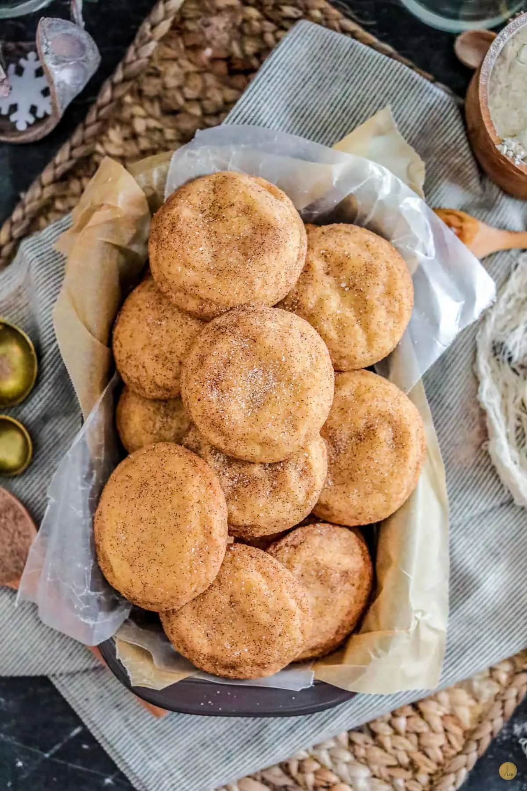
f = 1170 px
Give an estimate of the distance between the snickerdoodle cookie at pixel (160,526) and the stack of cookies at pixel (256,429).
a: 0.426 m
b: 0.115 m
c: 0.059 m
d: 0.221 m
Answer: c
What's the camera's distance to the stack of cookies?
a: 0.760 m
b: 0.496 m
Answer: b
Compare the depth of pixel (466,564) and the snickerdoodle cookie at pixel (160,526). Which is farther?
a: pixel (466,564)
b: the snickerdoodle cookie at pixel (160,526)
Answer: a
Kindly provide the distance between pixel (238,555) and pixel (466,564).
a: 0.155 m
b: 0.093 m
Answer: a
Say how far pixel (236,617) is from pixel (368,208).
a: 0.121 m
b: 0.204 m
Answer: b
Could you estimate how far pixel (368,208) is from the camera?
a: 0.563 m
b: 0.396 m
Answer: a
Depth estimate for pixel (236,617), please.
a: 0.763 m
b: 0.348 m
c: 0.516 m
d: 0.235 m
Answer: c
